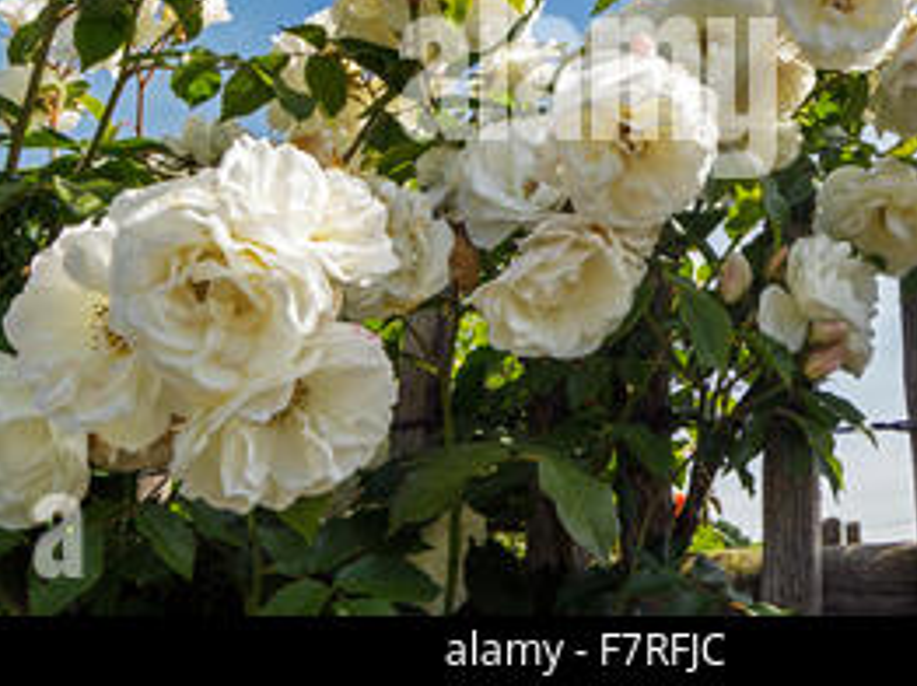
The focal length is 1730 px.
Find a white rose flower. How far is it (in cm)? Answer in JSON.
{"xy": [243, 267], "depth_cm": 48.4}
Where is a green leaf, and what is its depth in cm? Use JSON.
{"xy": [442, 481], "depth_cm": 58.6}
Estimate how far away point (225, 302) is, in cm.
48.9
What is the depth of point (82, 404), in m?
0.51
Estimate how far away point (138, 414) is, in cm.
50.9
